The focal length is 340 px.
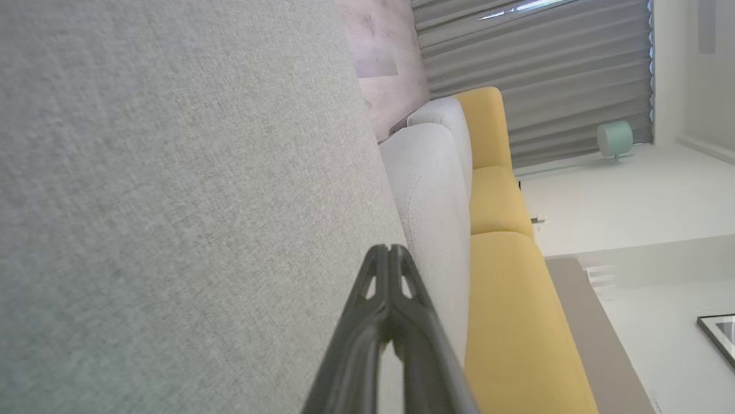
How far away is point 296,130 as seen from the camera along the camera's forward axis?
0.227 m

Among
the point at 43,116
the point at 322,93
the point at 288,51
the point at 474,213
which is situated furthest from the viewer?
the point at 474,213

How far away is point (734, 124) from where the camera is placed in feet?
7.604

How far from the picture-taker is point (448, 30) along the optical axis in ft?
10.666

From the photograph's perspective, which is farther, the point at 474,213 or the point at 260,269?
the point at 474,213

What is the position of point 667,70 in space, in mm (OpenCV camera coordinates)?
(2667, -1225, 2820)

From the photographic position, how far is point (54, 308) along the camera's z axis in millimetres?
97

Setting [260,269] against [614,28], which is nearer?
[260,269]

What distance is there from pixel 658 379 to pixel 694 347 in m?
0.265

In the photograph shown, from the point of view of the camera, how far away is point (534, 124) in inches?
131.14

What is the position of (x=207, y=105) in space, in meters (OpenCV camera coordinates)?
(-0.074, -0.047, 0.162)

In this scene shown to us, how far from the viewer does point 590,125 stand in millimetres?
3195

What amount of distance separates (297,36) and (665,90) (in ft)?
12.846

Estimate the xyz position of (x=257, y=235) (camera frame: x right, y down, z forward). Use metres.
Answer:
(-0.056, 0.015, 0.175)

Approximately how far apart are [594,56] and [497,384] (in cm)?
332.8

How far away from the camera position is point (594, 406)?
768mm

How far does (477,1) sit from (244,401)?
3.709m

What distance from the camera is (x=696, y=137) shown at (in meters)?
2.778

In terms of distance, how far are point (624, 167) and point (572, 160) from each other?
0.591 m

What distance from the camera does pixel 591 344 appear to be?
4.007 ft

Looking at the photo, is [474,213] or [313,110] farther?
[474,213]

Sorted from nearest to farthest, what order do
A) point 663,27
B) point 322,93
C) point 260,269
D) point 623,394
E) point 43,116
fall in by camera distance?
point 43,116, point 260,269, point 322,93, point 623,394, point 663,27

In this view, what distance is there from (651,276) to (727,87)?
6.157 feet
